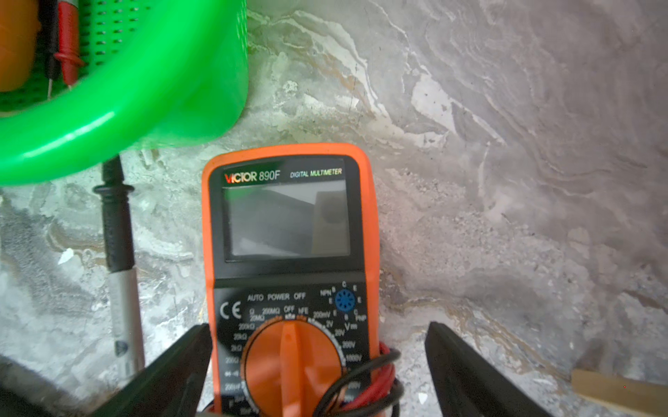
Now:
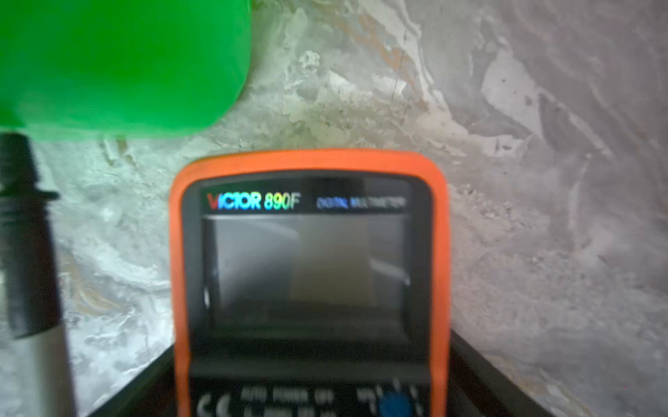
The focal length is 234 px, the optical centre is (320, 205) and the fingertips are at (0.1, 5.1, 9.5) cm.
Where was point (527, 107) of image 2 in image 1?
[443, 112]
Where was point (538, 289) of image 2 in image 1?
[461, 240]
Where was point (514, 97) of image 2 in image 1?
[434, 105]
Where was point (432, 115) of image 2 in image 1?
[378, 121]
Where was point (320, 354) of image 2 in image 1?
[299, 270]
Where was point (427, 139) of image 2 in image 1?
[375, 137]
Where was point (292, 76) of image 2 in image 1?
[278, 99]
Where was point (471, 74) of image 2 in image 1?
[404, 91]
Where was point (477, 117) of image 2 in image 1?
[410, 120]
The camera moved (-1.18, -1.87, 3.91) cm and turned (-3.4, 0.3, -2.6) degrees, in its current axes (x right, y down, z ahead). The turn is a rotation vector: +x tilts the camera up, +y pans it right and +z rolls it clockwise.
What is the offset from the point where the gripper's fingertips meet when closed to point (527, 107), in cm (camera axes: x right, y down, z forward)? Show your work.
In image 1: (443, 112)
Lens distortion: small
With the camera's turn undone = (443, 112) rotated by (3.4, -0.3, 2.6) degrees = (449, 102)
Disparity in x = 449 − 527 = -78 px
Pixels from centre = 449 − 320 = 129 px
Depth = (focal length × move right − pixels from centre × move ahead) ÷ disparity = (234 × (-1.18) − 129 × 3.91) ÷ (-78) = (-276.12 − 504.39) ÷ (-78) = -780.51 ÷ (-78) = 10.0 cm
Right of the camera ≈ 8.9 cm
Down from the camera ≈ -3.9 cm
Offset = (right, down, depth) − fingertips = (8.9, -3.9, 10.0) − (0.1, 5.1, 9.5) = (8.8, -9.0, 0.5) cm
Between the fingers? no
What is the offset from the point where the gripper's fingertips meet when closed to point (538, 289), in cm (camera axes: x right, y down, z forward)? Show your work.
In image 1: (461, 240)
Lens distortion: small
With the camera's turn undone = (461, 240) rotated by (3.4, -0.3, 2.6) degrees = (457, 232)
Disparity in x = 457 − 538 = -81 px
Pixels from centre = 457 − 320 = 137 px
Depth = (focal length × move right − pixels from centre × move ahead) ÷ disparity = (234 × (-1.18) − 137 × 3.91) ÷ (-81) = (-276.12 − 535.67) ÷ (-81) = -811.79 ÷ (-81) = 10.0 cm
Right of the camera ≈ 9.4 cm
Down from the camera ≈ 3.4 cm
Offset = (right, down, depth) − fingertips = (9.4, 3.4, 10.0) − (0.1, 5.1, 9.5) = (9.3, -1.7, 0.5) cm
Between the fingers? no
